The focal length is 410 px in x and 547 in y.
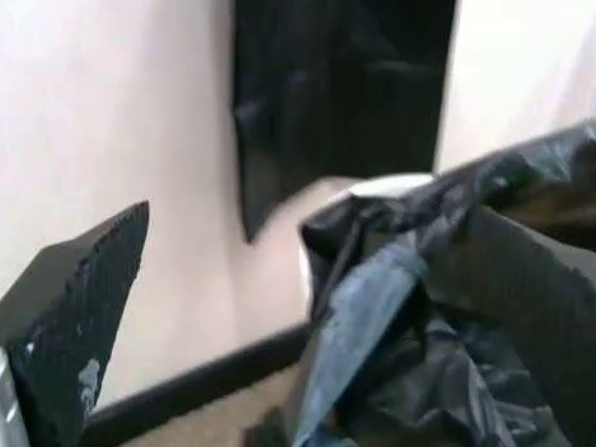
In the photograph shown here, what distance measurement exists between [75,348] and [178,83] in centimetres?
36.7

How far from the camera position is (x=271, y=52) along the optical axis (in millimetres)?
406

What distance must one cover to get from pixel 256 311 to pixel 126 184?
8.76 inches

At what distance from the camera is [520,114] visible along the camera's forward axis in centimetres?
71.6

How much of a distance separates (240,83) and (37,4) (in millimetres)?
181

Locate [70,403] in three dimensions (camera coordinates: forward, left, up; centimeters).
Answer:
(8.2, 4.6, -2.8)

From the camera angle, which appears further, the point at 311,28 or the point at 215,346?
the point at 215,346

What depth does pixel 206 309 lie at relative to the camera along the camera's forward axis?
0.521 m

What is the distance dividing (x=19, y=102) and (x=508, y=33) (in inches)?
25.73

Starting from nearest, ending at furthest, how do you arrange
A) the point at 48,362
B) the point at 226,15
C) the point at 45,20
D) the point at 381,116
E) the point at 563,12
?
the point at 48,362, the point at 45,20, the point at 226,15, the point at 381,116, the point at 563,12

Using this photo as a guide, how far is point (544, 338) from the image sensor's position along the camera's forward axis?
98 mm

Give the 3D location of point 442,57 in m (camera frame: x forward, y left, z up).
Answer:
(0.489, -0.170, 0.145)

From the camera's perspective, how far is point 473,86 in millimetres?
640

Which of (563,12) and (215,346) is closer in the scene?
(215,346)

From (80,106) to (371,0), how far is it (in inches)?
12.60

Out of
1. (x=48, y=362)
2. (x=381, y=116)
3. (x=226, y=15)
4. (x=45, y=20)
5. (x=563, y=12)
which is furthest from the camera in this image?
(x=563, y=12)

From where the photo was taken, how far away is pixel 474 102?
0.652 metres

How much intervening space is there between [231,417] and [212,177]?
0.248 m

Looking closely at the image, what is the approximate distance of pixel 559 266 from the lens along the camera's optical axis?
0.096 m

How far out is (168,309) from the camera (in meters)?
0.493

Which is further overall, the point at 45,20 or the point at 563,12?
the point at 563,12

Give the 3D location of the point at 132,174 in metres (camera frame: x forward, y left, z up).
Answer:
(0.423, 0.172, 0.038)

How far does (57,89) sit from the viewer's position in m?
0.365
